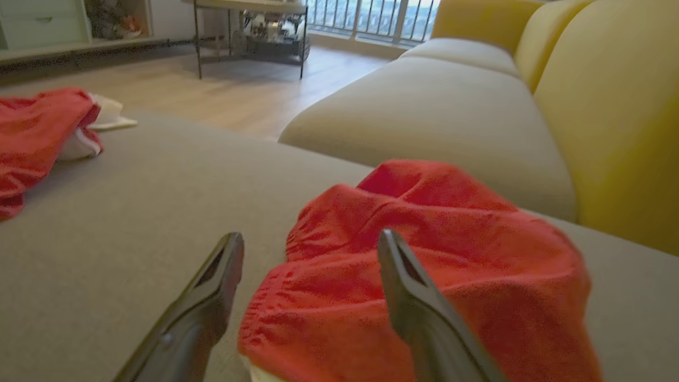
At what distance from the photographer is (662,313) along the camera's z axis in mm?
290

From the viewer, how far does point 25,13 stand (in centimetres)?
144.5

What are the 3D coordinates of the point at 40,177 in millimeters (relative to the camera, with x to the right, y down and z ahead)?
(-280, -12, 286)

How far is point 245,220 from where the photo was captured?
300 millimetres

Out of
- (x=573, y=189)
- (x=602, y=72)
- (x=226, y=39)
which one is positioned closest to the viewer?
(x=573, y=189)

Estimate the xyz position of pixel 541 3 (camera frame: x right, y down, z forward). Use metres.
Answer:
(1.156, -1.076, 1.996)

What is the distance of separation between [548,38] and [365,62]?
170.8 centimetres

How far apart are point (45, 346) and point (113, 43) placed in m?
2.328

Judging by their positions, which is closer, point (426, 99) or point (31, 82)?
point (426, 99)

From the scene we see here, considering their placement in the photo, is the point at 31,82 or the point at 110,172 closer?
the point at 110,172

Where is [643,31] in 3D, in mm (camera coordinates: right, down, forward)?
(547, -287, 633)

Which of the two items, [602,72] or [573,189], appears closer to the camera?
[573,189]

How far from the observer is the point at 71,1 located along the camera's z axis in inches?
63.43

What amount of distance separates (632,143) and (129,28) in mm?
2559

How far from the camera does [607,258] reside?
1.147 ft

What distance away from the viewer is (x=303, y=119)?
0.688 meters

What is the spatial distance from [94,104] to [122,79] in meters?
1.841

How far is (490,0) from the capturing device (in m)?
2.117

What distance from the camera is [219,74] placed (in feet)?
6.834

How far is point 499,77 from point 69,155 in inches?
50.60

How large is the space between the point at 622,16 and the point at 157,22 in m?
2.385

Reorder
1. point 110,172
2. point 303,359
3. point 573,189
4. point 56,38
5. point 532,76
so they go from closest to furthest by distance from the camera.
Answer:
point 303,359 < point 110,172 < point 573,189 < point 532,76 < point 56,38

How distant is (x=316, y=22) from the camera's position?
3.405 meters
